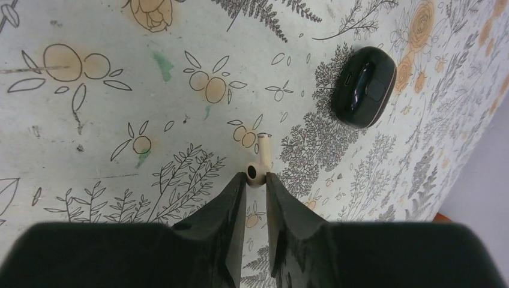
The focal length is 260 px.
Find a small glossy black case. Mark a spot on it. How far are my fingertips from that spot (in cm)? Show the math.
Where the fingertips would meet: at (255, 178), depth ≈ 14.9 cm
Small glossy black case: at (365, 85), depth ≈ 16.5 cm
Forward = object depth − fingertip depth = 16.5 − 14.9 = 1.6 cm
Right of the fingertips ≈ 7.0 cm
Down from the fingertips ≈ -5.8 cm
Distance = √(forward² + right² + down²) = √(1.6² + 7.0² + (-5.8)²) = 9.2 cm
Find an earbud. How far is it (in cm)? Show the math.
Position in the image: (257, 169)
Edges: (252, 186), (268, 134)
Size in the image = √((268 − 252)² + (186 − 134)²) = 54 px
Actual size ≈ 3.3 cm
Distance from the camera = focal length × actual size ÷ size in the image = 260 × 3.3 ÷ 54 = 15.9 cm
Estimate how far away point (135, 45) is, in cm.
10.2
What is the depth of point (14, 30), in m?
0.081
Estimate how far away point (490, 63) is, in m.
0.353
